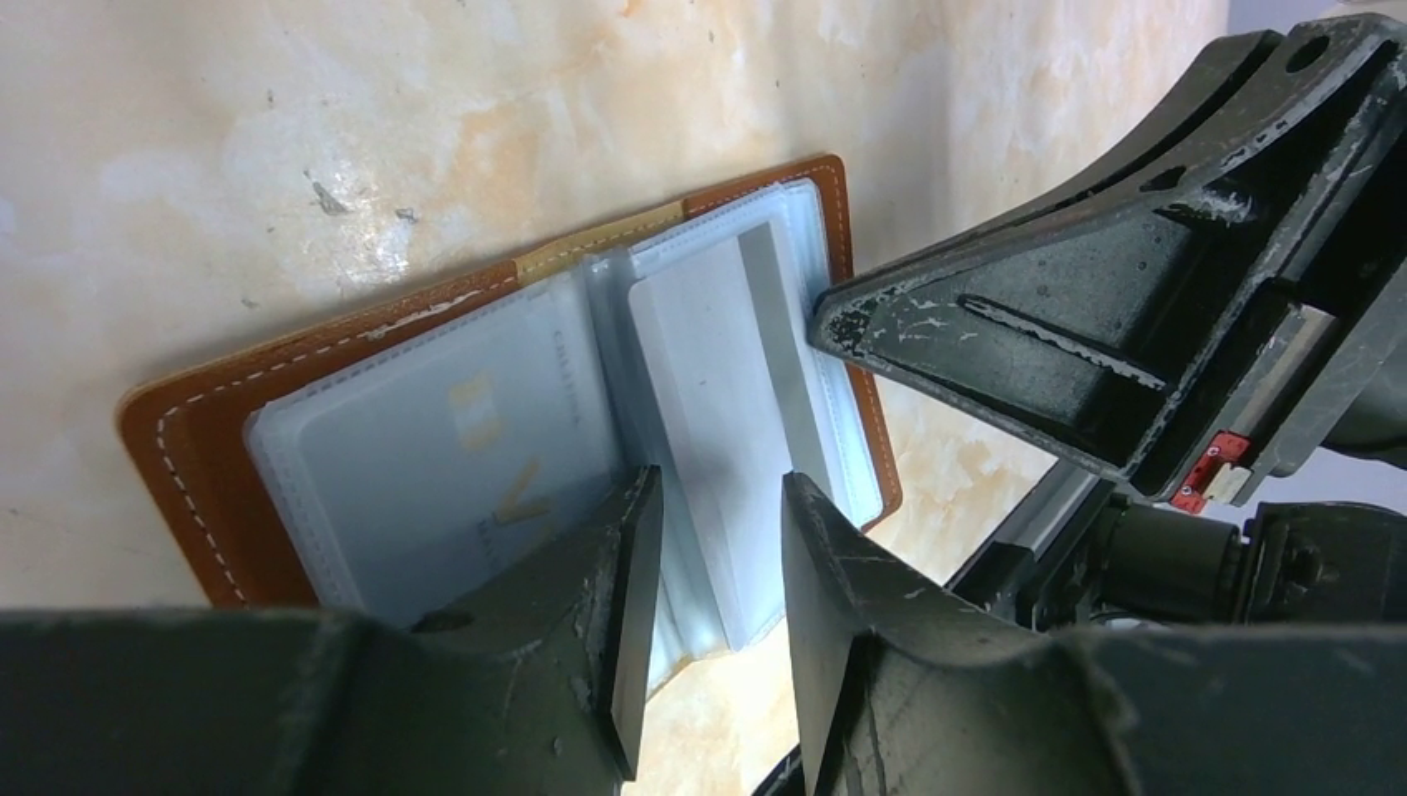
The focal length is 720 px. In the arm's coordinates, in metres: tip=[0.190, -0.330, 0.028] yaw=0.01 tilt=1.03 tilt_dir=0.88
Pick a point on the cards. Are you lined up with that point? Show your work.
Cards: at (697, 365)
Spot straight below the gripper: (687, 483)
Error right in the picture ≈ 0.003 m
Error up in the picture ≈ 0.026 m
Picture right, in the arm's axes = (cos(yaw), sin(yaw)) = (cos(0.01), sin(0.01)) = (1.000, 0.010)
Picture up, in the arm's axes = (-sin(yaw), cos(yaw)) = (-0.010, 1.000)
Move = error right * picture right + error up * picture up = 0.003 * (1.000, 0.010) + 0.026 * (-0.010, 1.000) = (0.003, 0.026) m
Goal = tip + move = (0.190, -0.330) + (0.003, 0.026) = (0.193, -0.304) m
Distance to move = sqrt(0.003^2 + 0.026^2) = 0.026 m
Lined up (within 0.02 m)? 0.026 >= 0.02, so no
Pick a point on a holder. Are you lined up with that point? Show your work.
Holder: at (183, 448)
Spot straight below the gripper: (687, 483)
Error right in the picture ≈ -0.087 m
Error up in the picture ≈ 0.021 m
Picture right, in the arm's axes = (cos(yaw), sin(yaw)) = (cos(0.01), sin(0.01)) = (1.000, 0.010)
Picture up, in the arm's axes = (-sin(yaw), cos(yaw)) = (-0.010, 1.000)
Move = error right * picture right + error up * picture up = -0.087 * (1.000, 0.010) + 0.021 * (-0.010, 1.000) = (-0.087, 0.020) m
Goal = tip + move = (0.190, -0.330) + (-0.087, 0.020) = (0.103, -0.310) m
Distance to move = sqrt((-0.087)^2 + 0.020^2) = 0.089 m
Lined up (within 0.02 m)? 0.089 >= 0.02, so no
